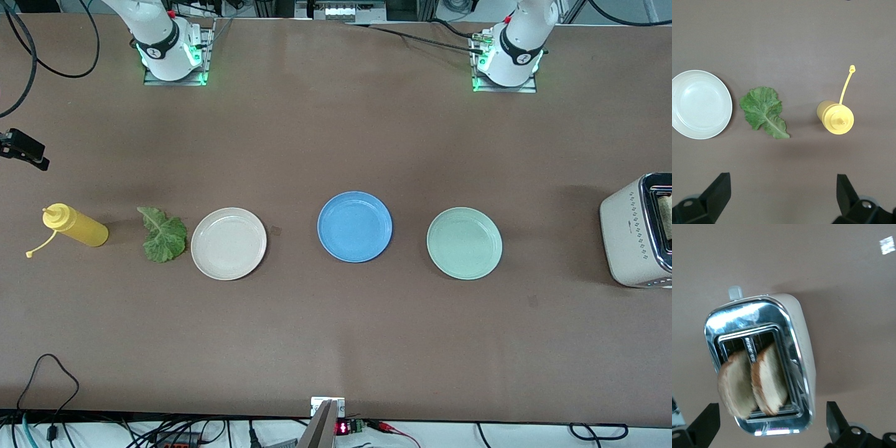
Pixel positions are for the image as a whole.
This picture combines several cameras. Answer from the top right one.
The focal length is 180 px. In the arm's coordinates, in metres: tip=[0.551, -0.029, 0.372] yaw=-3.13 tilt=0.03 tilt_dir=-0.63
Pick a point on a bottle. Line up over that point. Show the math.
Bottle: pixel (834, 118)
Spot straight below the gripper: (795, 120)
Offset right in the picture ≈ 0.082 m
Offset up in the picture ≈ 0.028 m
Picture right, in the arm's axes = (cos(yaw), sin(yaw)) = (cos(-3.13), sin(-3.13)) = (-1.000, -0.012)
Picture up, in the arm's axes = (-sin(yaw), cos(yaw)) = (0.012, -1.000)
Move = offset right · picture right + offset up · picture up = 0.082 · (-1.000, -0.012) + 0.028 · (0.012, -1.000) = (-0.082, -0.029) m
New position = tip + move = (0.551, -0.029) + (-0.082, -0.029) = (0.469, -0.058) m
Length of the move = √((-0.082)² + (-0.029)²) = 0.087 m
Already lined up (within 0.02 m)? 0.087 ≥ 0.02, so no
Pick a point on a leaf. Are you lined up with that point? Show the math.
Leaf: pixel (764, 112)
Spot straight below the gripper: (795, 120)
Offset right in the picture ≈ -0.089 m
Offset up in the picture ≈ 0.026 m
Picture right, in the arm's axes = (cos(yaw), sin(yaw)) = (cos(-3.13), sin(-3.13)) = (-1.000, -0.012)
Picture up, in the arm's axes = (-sin(yaw), cos(yaw)) = (0.012, -1.000)
Move = offset right · picture right + offset up · picture up = -0.089 · (-1.000, -0.012) + 0.026 · (0.012, -1.000) = (0.089, -0.025) m
New position = tip + move = (0.551, -0.029) + (0.089, -0.025) = (0.640, -0.054) m
Length of the move = √(0.089² + (-0.025)²) = 0.092 m
Lined up (within 0.02 m)? 0.092 ≥ 0.02, so no
